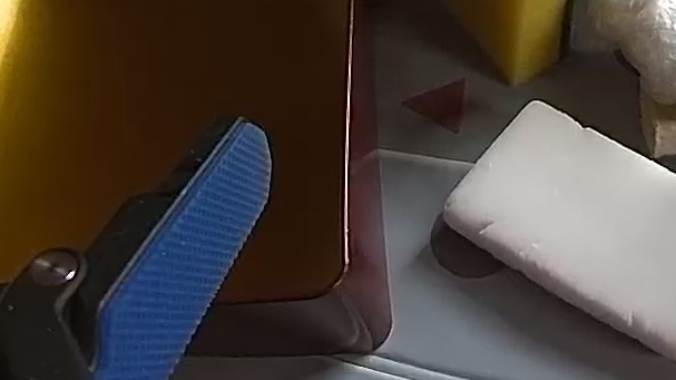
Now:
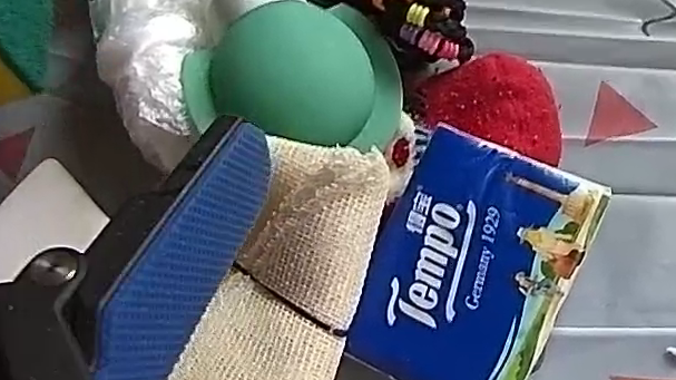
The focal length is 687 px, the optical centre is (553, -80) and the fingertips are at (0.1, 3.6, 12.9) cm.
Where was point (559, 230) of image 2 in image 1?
out of view
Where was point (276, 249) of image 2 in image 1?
out of view
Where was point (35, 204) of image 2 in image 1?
[538, 142]
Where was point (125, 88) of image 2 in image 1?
[654, 25]
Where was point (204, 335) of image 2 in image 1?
out of view
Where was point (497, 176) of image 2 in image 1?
out of view
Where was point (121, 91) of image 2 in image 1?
[648, 28]
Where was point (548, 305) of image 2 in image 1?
out of view
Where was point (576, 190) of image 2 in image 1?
out of view
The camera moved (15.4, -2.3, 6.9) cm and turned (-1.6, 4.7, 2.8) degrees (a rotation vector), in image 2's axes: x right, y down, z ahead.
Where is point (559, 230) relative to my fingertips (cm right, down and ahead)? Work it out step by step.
In image 1: out of view, so can't triangulate
Estimated depth ≈ 17.0 cm
Right of the camera ≈ 0.2 cm
Down from the camera ≈ 8.2 cm
Offset = (right, down, depth) − fingertips = (0.2, 8.2, 17.0) − (0.1, 3.6, 12.9) = (0.1, 4.6, 4.1) cm
Between the fingers? no
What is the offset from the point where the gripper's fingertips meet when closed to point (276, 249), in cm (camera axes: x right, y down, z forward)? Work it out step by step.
In image 1: out of view, so can't triangulate
Estimated depth ≈ 15.0 cm
Right of the camera ≈ -7.0 cm
Down from the camera ≈ 8.3 cm
Offset = (right, down, depth) − fingertips = (-7.0, 8.3, 15.0) − (0.1, 3.6, 12.9) = (-7.1, 4.7, 2.1) cm
Between the fingers? no
